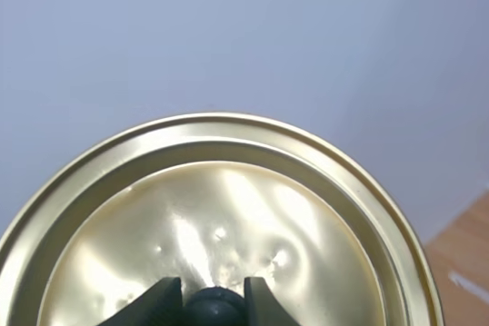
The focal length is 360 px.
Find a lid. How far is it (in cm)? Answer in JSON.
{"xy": [209, 200], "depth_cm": 15.3}
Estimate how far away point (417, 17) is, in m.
0.34
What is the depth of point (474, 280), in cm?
46.2
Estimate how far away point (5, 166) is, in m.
0.22
